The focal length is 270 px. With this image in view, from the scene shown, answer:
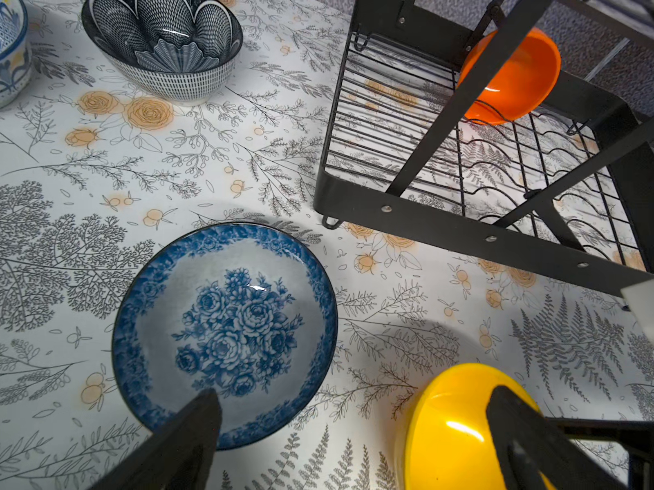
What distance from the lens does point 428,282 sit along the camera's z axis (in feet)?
0.85

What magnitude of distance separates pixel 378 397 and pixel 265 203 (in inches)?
7.16

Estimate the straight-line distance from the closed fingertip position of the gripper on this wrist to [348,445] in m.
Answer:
0.13

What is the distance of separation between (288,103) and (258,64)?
0.06m

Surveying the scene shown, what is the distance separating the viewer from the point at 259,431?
148 millimetres

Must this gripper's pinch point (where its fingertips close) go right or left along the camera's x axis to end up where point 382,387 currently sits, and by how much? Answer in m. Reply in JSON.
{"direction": "right", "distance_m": 0.036}

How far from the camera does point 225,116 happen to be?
29.0 centimetres

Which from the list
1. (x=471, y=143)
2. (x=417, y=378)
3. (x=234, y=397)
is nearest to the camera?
(x=234, y=397)

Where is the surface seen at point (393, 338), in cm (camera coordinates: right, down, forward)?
(5.8, 7.5, 23.2)

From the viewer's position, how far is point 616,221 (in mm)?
350

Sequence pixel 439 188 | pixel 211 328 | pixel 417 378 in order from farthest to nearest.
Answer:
pixel 439 188 > pixel 417 378 > pixel 211 328

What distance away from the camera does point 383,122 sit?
33.4cm

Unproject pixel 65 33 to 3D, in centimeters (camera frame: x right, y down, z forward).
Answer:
(-25.1, -19.2, 29.0)

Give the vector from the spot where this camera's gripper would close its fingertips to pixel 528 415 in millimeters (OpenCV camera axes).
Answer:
(46, -6, -25)

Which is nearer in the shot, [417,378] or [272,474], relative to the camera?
[272,474]

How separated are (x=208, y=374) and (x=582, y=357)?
34.7 centimetres

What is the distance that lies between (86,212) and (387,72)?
1.197ft

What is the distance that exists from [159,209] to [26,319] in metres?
0.10

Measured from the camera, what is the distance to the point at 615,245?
1.093 ft

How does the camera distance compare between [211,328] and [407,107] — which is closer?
[211,328]

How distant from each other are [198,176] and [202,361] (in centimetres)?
15.0

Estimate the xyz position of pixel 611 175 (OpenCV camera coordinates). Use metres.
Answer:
(0.400, -0.092, 0.351)

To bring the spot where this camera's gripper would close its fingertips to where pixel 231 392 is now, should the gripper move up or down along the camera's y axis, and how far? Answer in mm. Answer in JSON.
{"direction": "down", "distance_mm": 39}

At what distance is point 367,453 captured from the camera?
0.20 meters

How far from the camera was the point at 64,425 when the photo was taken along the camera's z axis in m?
0.18

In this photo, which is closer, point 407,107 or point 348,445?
point 348,445

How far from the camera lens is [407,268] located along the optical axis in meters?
0.26
